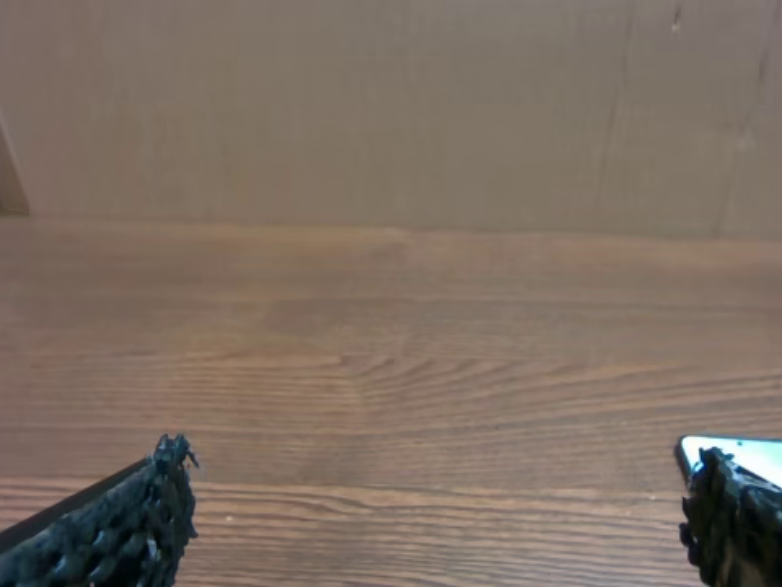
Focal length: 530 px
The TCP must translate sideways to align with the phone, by 195 millimetres to the right.
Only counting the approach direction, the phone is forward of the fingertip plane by 167 millimetres.
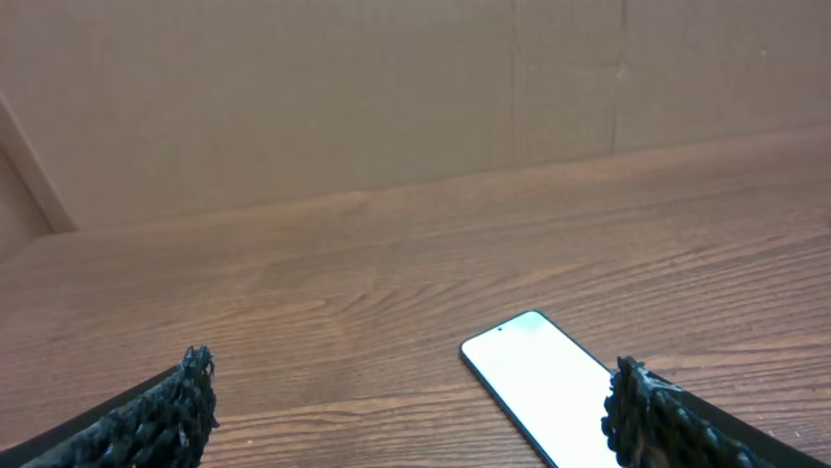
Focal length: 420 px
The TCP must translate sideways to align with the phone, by 86 millimetres to the right.
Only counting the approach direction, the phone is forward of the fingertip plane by 143 millimetres.
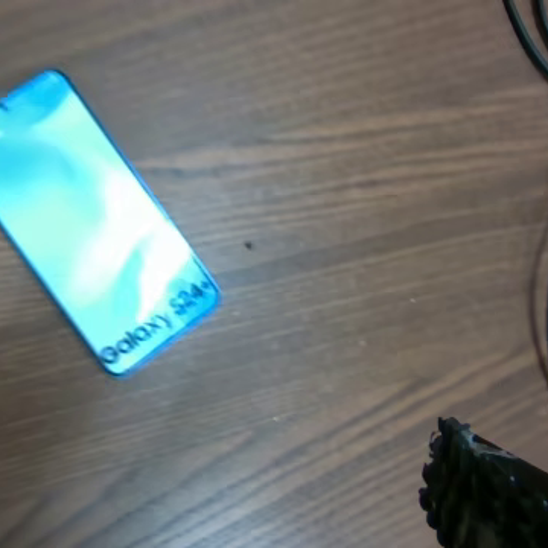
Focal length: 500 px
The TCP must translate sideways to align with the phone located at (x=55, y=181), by 78 millimetres to the left.
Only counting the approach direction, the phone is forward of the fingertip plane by 186 millimetres.
